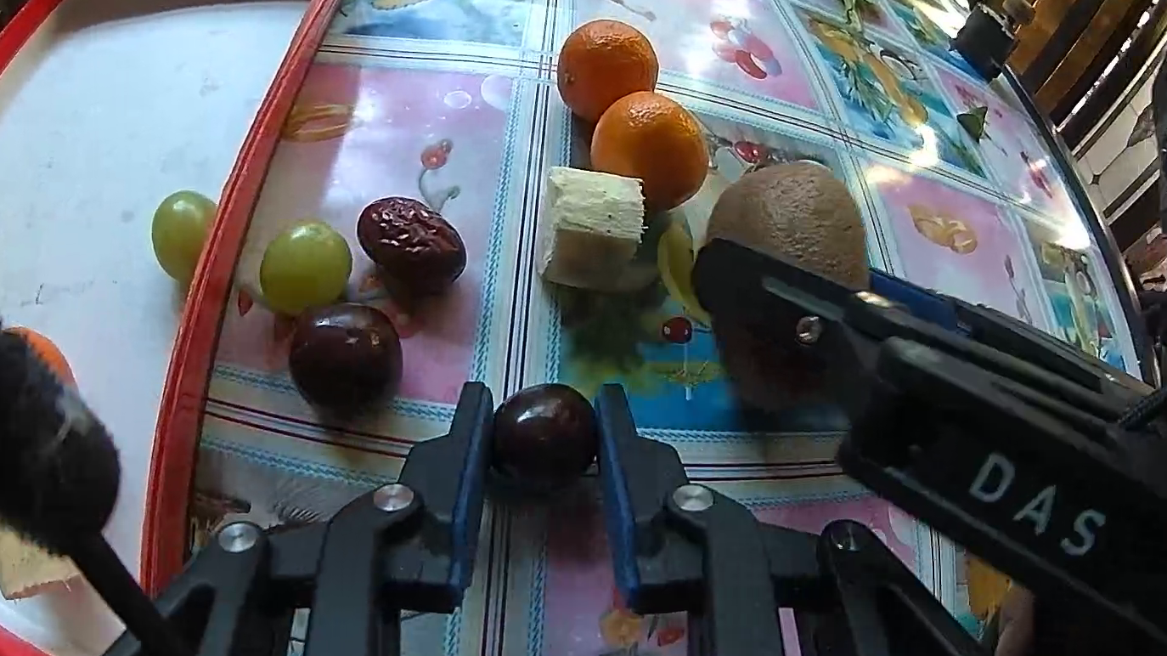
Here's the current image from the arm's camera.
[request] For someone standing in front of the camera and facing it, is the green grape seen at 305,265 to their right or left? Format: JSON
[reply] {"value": "right"}
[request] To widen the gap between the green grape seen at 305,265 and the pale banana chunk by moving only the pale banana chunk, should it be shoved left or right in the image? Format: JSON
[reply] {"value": "right"}
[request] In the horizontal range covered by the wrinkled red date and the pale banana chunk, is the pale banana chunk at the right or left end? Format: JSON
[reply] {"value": "right"}
